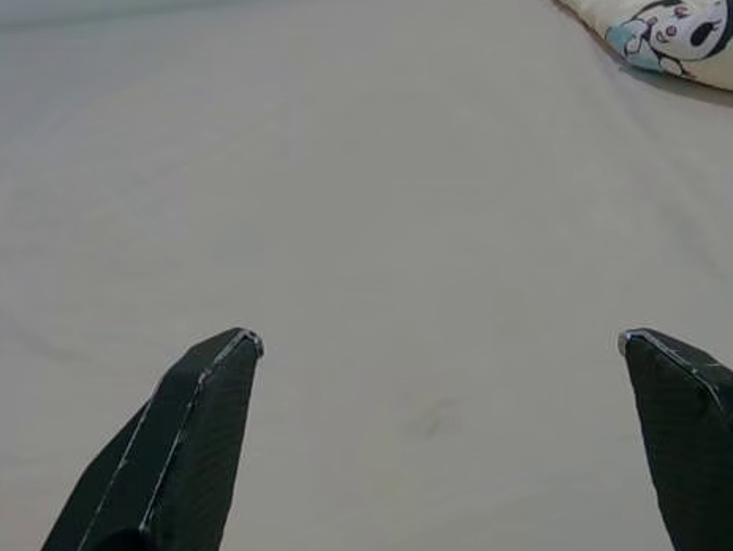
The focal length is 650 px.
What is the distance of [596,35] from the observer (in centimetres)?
68.6

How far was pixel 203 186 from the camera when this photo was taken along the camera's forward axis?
1.754 feet

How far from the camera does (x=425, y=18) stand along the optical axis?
30.77 inches

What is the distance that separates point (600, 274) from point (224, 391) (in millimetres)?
351

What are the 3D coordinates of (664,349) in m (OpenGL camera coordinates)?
(0.046, -0.011, -0.099)

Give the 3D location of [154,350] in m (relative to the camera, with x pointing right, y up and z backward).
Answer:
(-0.127, -0.045, -0.398)

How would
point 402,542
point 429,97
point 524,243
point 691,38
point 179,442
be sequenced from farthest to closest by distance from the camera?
point 429,97
point 691,38
point 524,243
point 402,542
point 179,442

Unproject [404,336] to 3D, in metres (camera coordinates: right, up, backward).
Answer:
(0.023, -0.036, -0.383)

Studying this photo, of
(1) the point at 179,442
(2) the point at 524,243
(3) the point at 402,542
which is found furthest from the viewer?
(2) the point at 524,243

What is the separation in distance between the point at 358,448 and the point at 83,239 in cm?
28.7

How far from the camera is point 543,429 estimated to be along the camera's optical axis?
0.326 m

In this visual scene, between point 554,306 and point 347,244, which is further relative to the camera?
point 347,244

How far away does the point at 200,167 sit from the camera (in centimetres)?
55.9

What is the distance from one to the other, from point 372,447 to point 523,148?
30.2cm

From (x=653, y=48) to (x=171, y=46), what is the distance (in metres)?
0.559

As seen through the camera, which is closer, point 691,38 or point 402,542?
point 402,542

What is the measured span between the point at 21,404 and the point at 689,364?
1.253ft

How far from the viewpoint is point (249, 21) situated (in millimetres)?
830

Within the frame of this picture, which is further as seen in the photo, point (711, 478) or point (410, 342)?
point (410, 342)

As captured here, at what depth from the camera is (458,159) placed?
52.4 cm

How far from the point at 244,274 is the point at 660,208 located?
29.4cm

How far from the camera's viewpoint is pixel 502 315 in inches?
15.22

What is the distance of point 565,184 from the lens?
1.576ft
